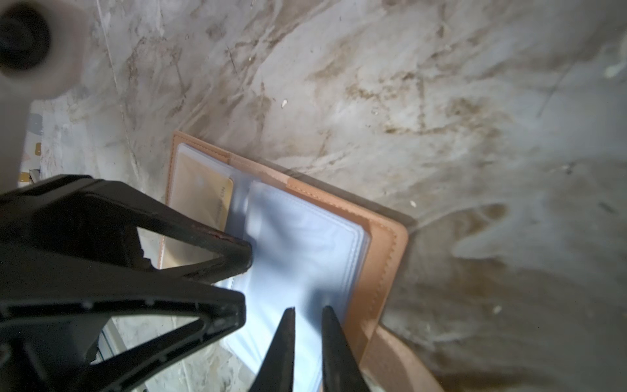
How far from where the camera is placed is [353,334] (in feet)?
0.301

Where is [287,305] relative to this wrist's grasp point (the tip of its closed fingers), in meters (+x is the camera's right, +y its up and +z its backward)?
(-0.011, 0.000, -0.013)

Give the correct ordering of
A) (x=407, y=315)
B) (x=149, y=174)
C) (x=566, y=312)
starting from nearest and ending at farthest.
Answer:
1. (x=566, y=312)
2. (x=407, y=315)
3. (x=149, y=174)

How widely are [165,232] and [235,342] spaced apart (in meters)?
0.075

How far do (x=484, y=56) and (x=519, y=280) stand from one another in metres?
0.068

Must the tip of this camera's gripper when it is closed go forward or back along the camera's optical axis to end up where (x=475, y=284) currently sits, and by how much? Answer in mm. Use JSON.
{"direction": "back", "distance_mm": 21}

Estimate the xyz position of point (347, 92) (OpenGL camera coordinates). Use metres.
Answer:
(0.017, 0.041, -0.095)

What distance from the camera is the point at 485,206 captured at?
0.072 metres

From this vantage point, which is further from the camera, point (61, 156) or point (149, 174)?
point (61, 156)

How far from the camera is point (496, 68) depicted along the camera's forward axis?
7.0 cm

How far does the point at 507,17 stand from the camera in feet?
0.224

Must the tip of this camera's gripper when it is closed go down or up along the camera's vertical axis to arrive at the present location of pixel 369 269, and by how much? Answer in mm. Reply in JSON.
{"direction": "up", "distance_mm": 23}

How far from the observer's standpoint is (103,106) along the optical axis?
238mm

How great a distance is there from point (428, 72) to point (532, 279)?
0.233 feet

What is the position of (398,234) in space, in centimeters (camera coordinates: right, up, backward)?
(3.5, -1.4, -8.5)

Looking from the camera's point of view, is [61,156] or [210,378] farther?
[61,156]

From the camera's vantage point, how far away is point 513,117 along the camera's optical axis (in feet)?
0.223

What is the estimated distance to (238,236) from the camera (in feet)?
0.408

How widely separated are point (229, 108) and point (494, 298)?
0.149 m

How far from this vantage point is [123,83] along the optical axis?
0.209m

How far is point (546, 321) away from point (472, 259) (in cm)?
2.3

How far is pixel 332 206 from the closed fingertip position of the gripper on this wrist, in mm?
47

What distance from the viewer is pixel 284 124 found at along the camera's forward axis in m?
0.113

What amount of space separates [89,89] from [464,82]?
1.214 feet

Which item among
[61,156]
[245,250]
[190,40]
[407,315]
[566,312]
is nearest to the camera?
[566,312]

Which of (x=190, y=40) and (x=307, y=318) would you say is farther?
(x=190, y=40)

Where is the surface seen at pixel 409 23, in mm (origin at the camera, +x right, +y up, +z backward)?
(38, 60, -82)
